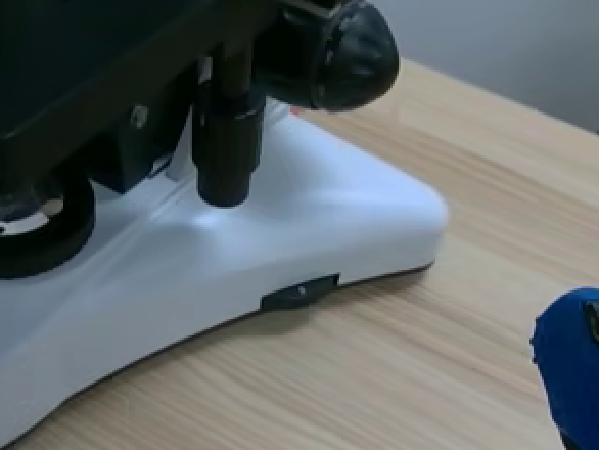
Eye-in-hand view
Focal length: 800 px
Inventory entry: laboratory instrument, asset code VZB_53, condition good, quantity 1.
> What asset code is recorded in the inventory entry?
The recorded asset code is VZB_53.
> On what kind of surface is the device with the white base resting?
The device is resting on a light-coloured tabletop with a wood-grain pattern.
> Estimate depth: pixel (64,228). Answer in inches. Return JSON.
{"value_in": 12.2}
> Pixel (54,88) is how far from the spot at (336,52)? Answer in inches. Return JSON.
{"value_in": 6.0}
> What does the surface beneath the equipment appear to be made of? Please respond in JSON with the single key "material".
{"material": "wood or wood-effect laminate"}
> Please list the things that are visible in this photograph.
The photograph shows a device resembling a microscope with a white base and black knobs, a table, and part of a blue object at the right edge.
